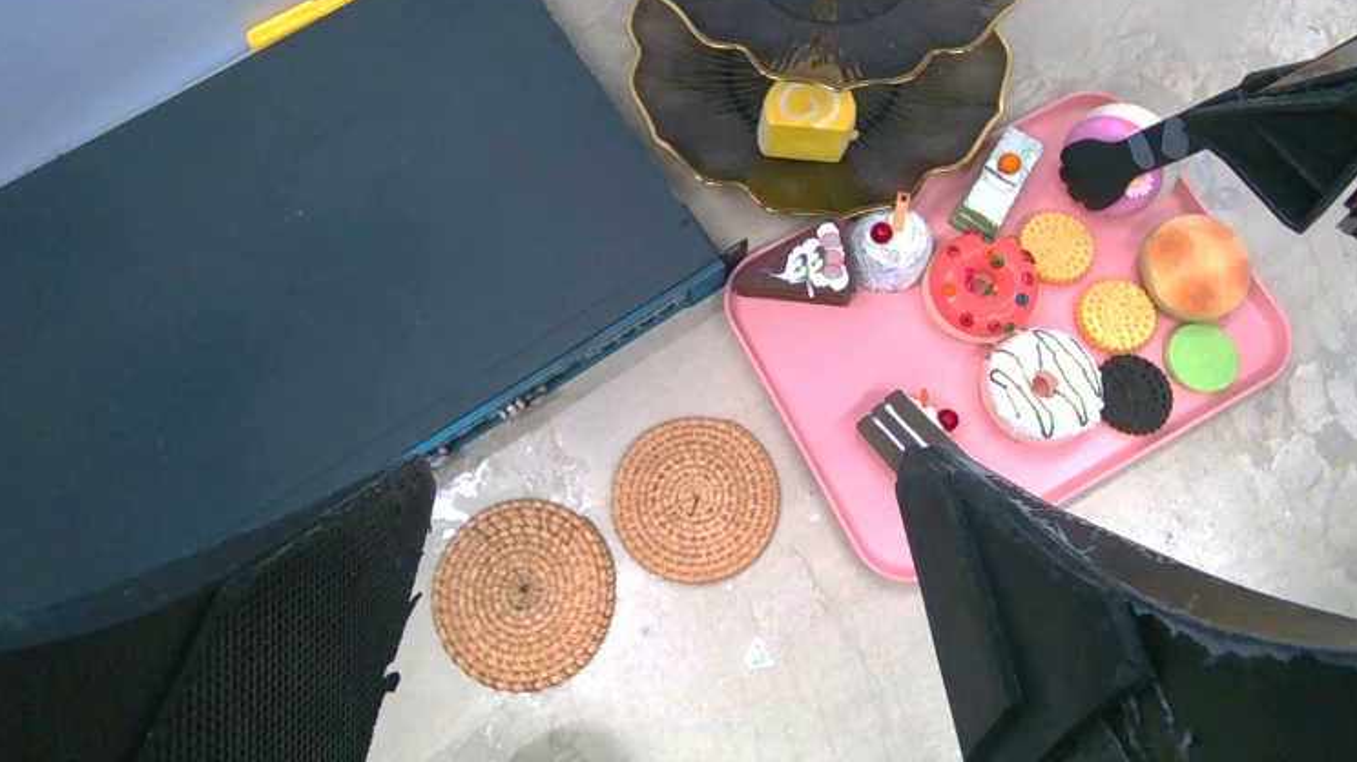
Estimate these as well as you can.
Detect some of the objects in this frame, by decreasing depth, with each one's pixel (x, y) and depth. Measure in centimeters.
1. round yellow cracker: [1060, 245]; 49.4 cm
2. pink tray: [823, 369]; 48.6 cm
3. yellow cake roll: [796, 121]; 48.3 cm
4. round yellow cracker: [1115, 316]; 48.2 cm
5. green macaron: [1202, 358]; 47.8 cm
6. red donut: [978, 288]; 47.3 cm
7. black sandwich cookie: [1139, 396]; 47.3 cm
8. white cupcake: [890, 252]; 47.2 cm
9. round woven coaster: [695, 500]; 46.6 cm
10. chocolate cake slice: [810, 267]; 46.3 cm
11. brown bun: [1193, 267]; 46.2 cm
12. round woven coaster: [524, 595]; 45.4 cm
13. chocolate cake slice: [896, 425]; 45.1 cm

